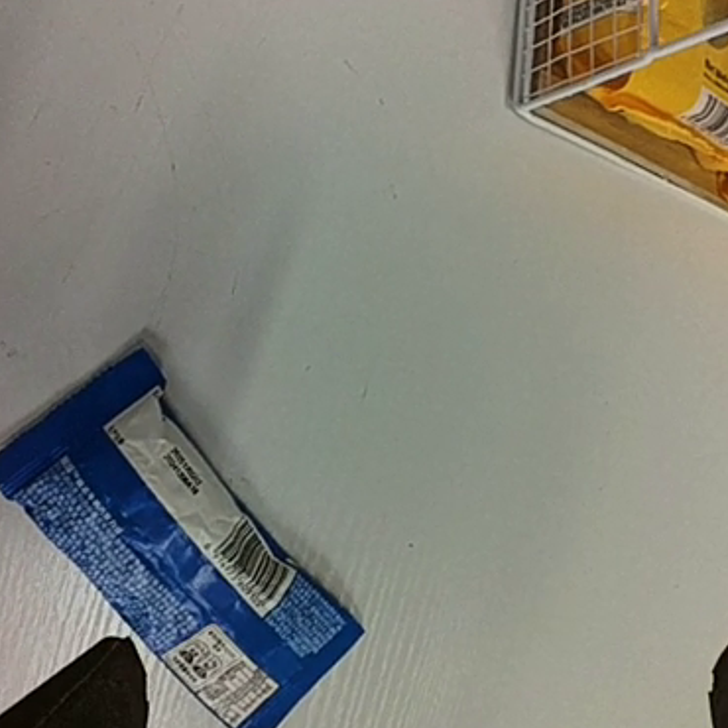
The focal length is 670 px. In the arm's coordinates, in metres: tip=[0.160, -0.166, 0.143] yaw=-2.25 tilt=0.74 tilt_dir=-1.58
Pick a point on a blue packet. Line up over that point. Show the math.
Blue packet: pixel (107, 475)
Going straight down, the gripper lands at: (193, 507)
Gap right in the picture ≈ -0.026 m
Gap up in the picture ≈ 0.012 m
Picture right, in the arm's axes = (cos(yaw), sin(yaw)) = (cos(-2.25), sin(-2.25)) = (-0.628, -0.778)
Picture up, in the arm's axes = (-sin(yaw), cos(yaw)) = (0.778, -0.628)
Move = gap right · picture right + gap up · picture up = -0.026 · (-0.628, -0.778) + 0.012 · (0.778, -0.628) = (0.026, 0.013) m
Target = tip + move = (0.160, -0.166) + (0.026, 0.013) = (0.186, -0.153) m
Length of the move = √(0.026² + 0.013²) = 0.029 m
Already lined up (within 0.02 m)? 0.029 ≥ 0.02, so no
